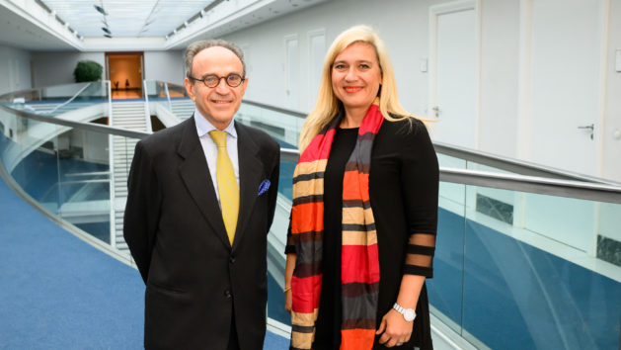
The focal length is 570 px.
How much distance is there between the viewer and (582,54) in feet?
17.8

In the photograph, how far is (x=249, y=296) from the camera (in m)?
1.70

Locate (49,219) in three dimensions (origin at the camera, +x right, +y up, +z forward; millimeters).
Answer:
(-2578, -444, 5668)

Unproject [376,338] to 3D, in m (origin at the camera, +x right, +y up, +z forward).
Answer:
(0.20, -0.48, 1.69)

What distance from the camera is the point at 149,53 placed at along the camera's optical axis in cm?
3453

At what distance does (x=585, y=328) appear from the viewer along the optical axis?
2.21 meters

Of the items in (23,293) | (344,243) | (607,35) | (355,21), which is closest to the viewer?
(344,243)

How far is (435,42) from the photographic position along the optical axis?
7988mm

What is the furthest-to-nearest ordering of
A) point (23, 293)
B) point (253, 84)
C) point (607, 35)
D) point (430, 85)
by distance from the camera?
point (253, 84) > point (430, 85) > point (607, 35) > point (23, 293)

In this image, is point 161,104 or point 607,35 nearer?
point 607,35

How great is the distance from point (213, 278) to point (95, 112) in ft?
73.6

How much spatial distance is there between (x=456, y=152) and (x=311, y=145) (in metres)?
3.33

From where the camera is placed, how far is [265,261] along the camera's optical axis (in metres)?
1.78

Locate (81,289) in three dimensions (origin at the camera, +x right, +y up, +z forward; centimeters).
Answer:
(-150, -75, 375)

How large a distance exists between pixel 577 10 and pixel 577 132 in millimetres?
1163

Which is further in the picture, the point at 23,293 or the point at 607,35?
the point at 607,35

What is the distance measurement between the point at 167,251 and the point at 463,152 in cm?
359

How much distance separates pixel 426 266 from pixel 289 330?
1.63 metres

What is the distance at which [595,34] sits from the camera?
17.2 feet

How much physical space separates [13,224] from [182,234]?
4608 millimetres

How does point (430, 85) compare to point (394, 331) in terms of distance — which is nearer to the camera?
point (394, 331)

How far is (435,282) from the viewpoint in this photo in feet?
8.90

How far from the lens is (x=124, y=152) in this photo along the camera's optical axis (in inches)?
181
